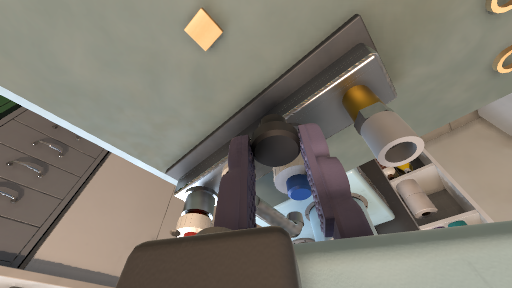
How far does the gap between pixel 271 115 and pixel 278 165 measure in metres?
0.030

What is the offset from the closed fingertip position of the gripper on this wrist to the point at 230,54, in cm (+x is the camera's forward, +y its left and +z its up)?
(9.1, 2.5, 9.3)

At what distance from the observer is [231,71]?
0.726 ft

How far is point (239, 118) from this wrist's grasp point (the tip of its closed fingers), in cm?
13.6

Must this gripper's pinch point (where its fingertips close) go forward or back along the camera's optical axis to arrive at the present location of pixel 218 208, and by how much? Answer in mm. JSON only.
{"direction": "back", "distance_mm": 38}

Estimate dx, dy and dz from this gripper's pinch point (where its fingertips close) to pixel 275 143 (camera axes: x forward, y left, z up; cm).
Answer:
(-1.3, -1.2, 0.0)

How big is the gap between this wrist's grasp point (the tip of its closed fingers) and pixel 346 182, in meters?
0.057

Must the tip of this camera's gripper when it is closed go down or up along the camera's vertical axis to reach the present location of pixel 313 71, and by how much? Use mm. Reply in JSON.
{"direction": "up", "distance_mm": 77}

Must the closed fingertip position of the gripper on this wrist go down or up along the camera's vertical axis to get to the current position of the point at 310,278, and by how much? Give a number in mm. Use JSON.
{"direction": "down", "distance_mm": 31}

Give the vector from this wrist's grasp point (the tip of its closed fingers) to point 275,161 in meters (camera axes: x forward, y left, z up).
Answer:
(-0.004, -0.013, -0.010)

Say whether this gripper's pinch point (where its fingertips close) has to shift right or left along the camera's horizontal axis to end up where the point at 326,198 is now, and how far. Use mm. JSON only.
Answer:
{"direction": "right", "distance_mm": 28}

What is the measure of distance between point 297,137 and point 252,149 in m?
0.025

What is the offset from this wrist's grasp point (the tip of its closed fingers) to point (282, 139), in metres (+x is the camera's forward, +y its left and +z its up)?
(-0.015, -0.016, 0.002)

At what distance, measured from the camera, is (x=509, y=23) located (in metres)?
0.194

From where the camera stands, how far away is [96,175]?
1106mm

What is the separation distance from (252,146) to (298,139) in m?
0.025

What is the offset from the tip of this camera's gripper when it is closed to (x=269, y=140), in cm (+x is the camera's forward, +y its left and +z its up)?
(-1.5, -0.9, 0.2)

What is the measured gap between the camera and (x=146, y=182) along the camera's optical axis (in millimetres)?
1304

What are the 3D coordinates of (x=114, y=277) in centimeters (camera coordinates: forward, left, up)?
(94.2, 66.3, -62.5)

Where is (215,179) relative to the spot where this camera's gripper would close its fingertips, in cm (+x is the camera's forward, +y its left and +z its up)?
(15.4, 5.3, -4.8)
